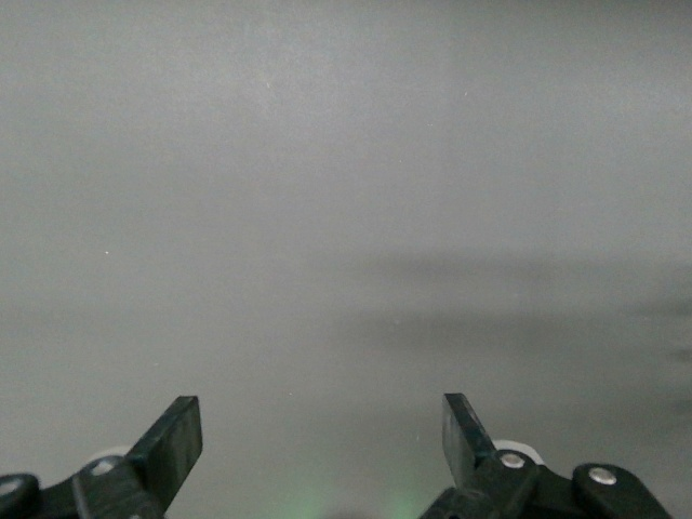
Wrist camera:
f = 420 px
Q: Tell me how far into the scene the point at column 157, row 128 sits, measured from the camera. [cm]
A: roughly 50.5 centimetres
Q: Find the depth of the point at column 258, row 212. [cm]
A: roughly 52.5 centimetres
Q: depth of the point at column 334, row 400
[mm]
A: roughly 588 millimetres
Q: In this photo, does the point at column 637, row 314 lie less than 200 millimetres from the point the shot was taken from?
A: no
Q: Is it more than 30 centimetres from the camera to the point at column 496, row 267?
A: yes
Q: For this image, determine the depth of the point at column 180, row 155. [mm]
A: roughly 512 millimetres
